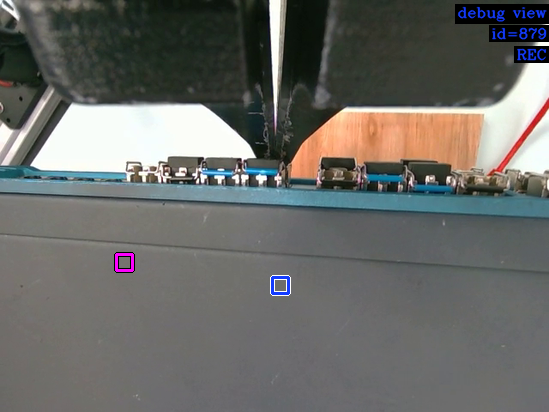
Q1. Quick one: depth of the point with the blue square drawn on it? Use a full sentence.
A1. The point with the blue square drawn on it has a depth from the camera of 11.1cm.

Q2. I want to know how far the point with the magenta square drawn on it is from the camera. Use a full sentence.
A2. The point with the magenta square drawn on it lies at roughly 11.9cm from the camera.

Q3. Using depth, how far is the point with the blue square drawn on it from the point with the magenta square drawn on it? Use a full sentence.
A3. Measured in 3D, the distance from the point with the blue square drawn on it to the point with the magenta square drawn on it is 5.6cm.

